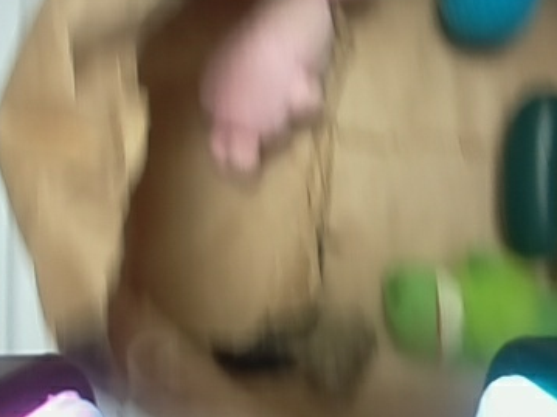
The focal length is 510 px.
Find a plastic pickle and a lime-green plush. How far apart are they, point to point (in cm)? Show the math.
Plastic pickle: pixel (534, 174), depth ≈ 20.6 cm
Lime-green plush: pixel (475, 295), depth ≈ 19.9 cm
Gap across the image ≈ 5.5 cm
Depth gap = 20.6 - 19.9 = 0.7 cm
Distance = √(gap across the image² + depth gap²) = √(5.5² + 0.7²) = 5.5 cm
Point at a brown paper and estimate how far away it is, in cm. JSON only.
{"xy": [393, 138], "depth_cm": 22.8}
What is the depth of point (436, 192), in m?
0.23
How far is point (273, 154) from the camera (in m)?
0.23
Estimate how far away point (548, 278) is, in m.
0.21
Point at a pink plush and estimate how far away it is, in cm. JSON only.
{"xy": [269, 67], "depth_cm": 19.6}
